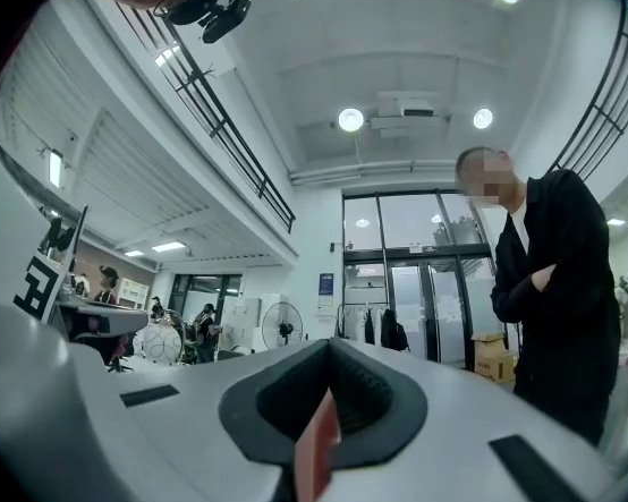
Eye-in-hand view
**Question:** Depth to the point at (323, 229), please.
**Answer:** 395.0 centimetres

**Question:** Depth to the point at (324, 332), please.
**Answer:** 297.6 centimetres

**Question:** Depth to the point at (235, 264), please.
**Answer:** 421.1 centimetres

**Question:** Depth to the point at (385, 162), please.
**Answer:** 366.4 centimetres

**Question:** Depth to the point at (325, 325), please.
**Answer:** 302.6 centimetres

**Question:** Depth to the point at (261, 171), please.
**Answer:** 294.8 centimetres

